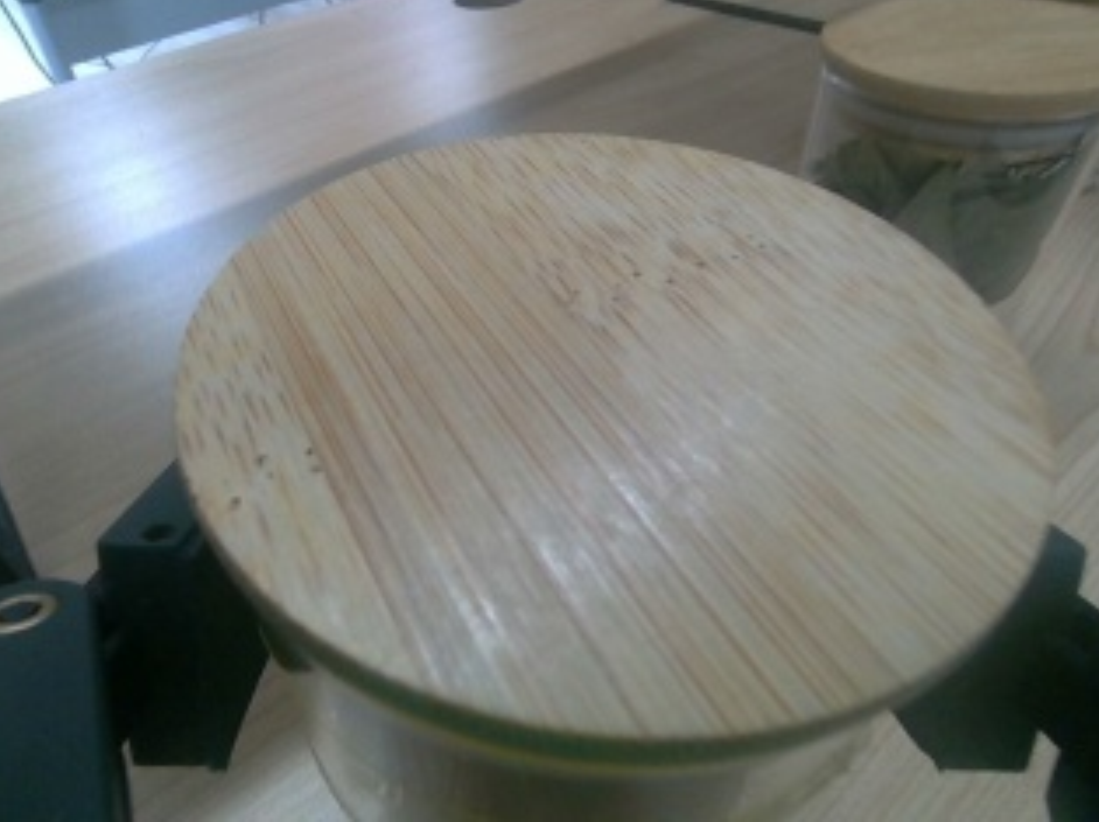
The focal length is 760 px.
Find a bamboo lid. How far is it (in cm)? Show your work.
Pixel: (614, 445)
Edges: (180, 449), (1048, 449)
Span in pixels = 1048 − 180 = 868 px
Physical span ≈ 8.2 cm
Depth = focal length × physical span ÷ span in pixels = 760 × 8.2 ÷ 868 = 7.2 cm
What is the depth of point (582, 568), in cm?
6.3
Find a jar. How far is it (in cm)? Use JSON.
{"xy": [974, 89], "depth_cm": 15.4}
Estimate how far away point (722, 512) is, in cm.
6.6
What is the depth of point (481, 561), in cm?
6.3
